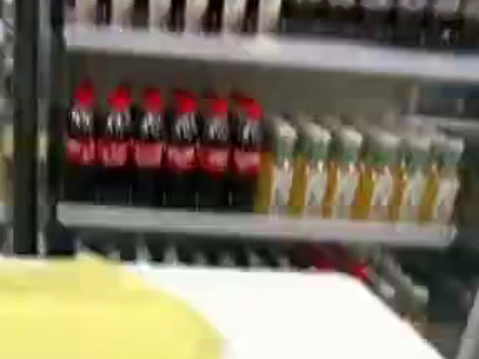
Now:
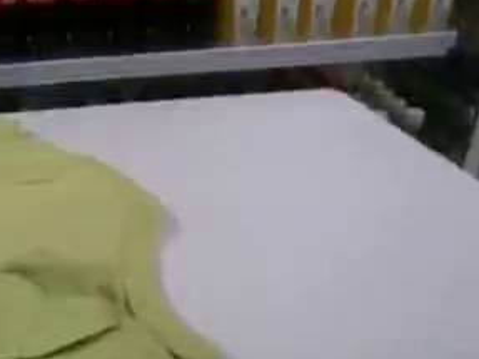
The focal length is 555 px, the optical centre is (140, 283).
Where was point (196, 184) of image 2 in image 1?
[242, 340]
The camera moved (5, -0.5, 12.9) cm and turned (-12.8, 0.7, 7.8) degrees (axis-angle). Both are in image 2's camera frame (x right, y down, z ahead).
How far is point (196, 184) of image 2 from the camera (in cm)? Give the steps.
Match in image 1: (242, 340)
Lens distortion: small
With the camera's turn undone = (242, 340) rotated by (12.8, -0.7, -7.8) degrees = (234, 202)
Disparity in x = 234 - 196 = 38 px
Pixels from centre = 234 - 140 = 94 px
Depth = (focal length * move right - pixels from centre * move ahead) / disparity = (555 * 5 - 94 * 12.9) / 38 = (2775 - 1212.6) / 38 = 1562.4 / 38 = 41.1 cm
